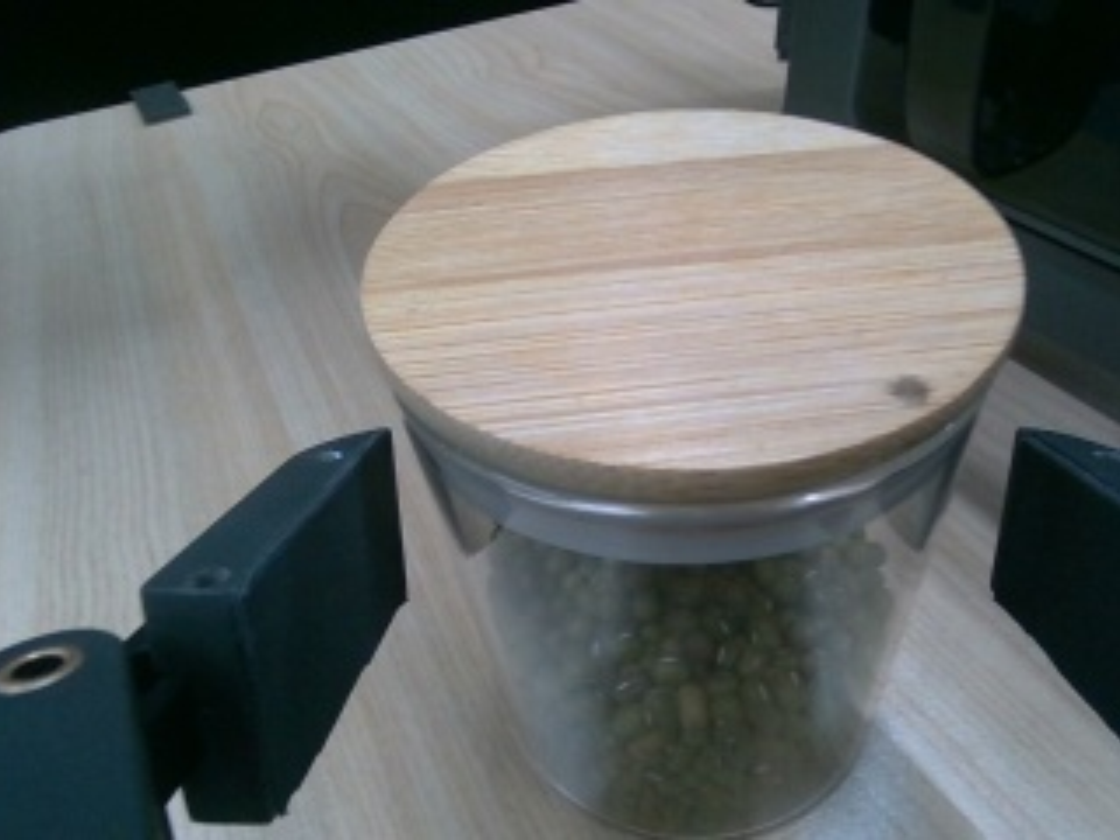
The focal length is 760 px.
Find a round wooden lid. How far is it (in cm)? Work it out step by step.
Location: (694, 295)
Edges: (365, 308), (1020, 308)
Size in the image = 1020 - 365 = 655 px
Real size ≈ 7.7 cm
Depth = focal length * real size / size in the image = 760 * 7.7 / 655 = 8.9 cm
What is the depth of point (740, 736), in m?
0.110
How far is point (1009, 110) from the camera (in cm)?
17.1
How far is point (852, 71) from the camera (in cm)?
22.5
